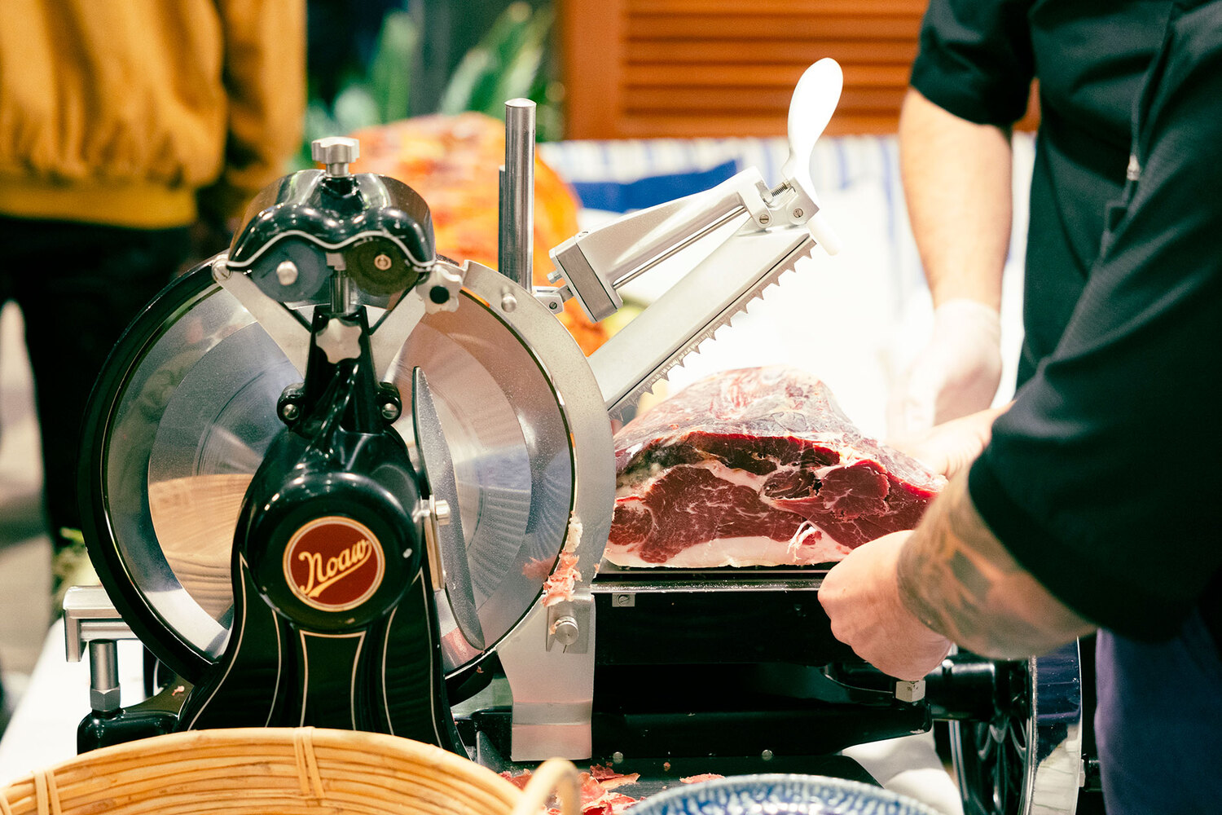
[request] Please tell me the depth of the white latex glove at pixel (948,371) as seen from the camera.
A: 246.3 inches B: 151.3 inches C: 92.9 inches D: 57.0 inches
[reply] D
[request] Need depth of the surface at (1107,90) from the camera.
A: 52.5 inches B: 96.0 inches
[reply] A
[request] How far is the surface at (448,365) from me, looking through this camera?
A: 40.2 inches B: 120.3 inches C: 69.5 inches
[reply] A
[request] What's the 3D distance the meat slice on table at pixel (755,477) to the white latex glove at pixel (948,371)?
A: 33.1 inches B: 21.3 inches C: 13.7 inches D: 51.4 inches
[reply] C
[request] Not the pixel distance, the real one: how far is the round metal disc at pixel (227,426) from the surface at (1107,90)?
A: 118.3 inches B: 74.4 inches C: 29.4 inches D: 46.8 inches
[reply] C
